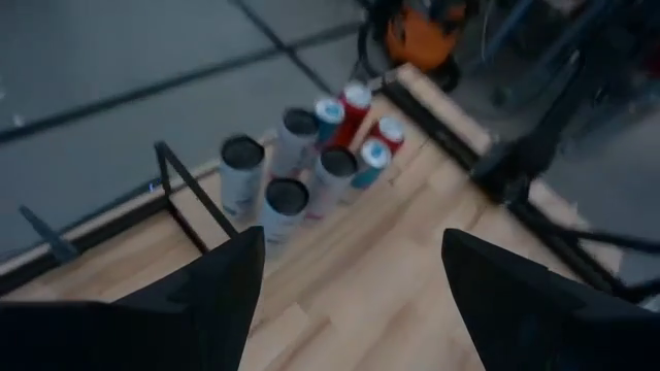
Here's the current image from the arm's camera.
**Question:** Guess how far the white can at x=299, y=128 is from the lens.
A) 460 millimetres
B) 270 millimetres
**Answer:** A

**Question:** You're trying to reach the white can at x=299, y=128. Move left or right?
A) left
B) right
**Answer:** A

